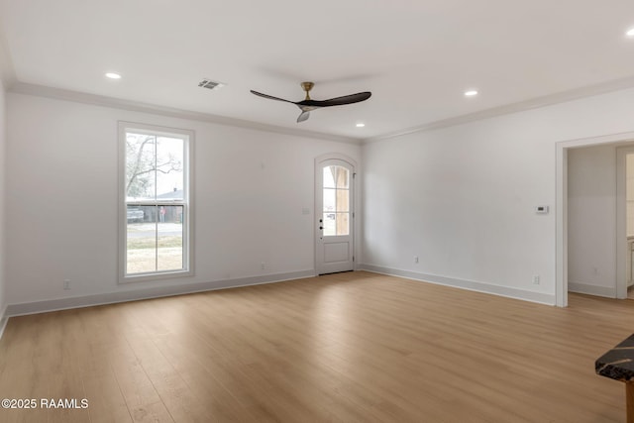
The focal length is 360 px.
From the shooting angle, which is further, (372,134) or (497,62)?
(372,134)

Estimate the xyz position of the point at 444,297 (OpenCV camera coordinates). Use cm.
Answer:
(189, 128, 530)

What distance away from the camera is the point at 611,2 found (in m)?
2.66

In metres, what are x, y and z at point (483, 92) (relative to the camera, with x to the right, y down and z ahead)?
(2.19, -1.56, 4.68)

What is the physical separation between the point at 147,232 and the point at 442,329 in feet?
14.0

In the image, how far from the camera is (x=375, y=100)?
4996mm

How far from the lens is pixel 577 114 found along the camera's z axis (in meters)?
4.63

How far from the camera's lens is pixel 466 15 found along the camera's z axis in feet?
9.34

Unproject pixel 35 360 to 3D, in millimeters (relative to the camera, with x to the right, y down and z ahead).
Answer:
(-2427, 1280, 3080)

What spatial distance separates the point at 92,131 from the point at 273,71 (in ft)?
9.04

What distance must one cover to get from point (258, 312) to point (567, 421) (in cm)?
329

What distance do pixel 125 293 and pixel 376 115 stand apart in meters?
4.64

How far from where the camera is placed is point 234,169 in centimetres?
614

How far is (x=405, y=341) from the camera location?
3514 mm

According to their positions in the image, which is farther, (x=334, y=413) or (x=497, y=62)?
(x=497, y=62)

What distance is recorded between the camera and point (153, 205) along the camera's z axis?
17.7 feet

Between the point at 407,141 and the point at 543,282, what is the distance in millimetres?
3325

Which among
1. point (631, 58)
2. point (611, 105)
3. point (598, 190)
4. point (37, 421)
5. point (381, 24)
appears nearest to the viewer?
point (37, 421)

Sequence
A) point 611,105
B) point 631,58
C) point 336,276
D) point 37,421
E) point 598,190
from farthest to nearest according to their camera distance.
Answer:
point 336,276
point 598,190
point 611,105
point 631,58
point 37,421

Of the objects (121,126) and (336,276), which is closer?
(121,126)

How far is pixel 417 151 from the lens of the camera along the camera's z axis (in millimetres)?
6688

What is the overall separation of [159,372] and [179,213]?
10.6 ft

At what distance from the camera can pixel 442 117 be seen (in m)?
5.95
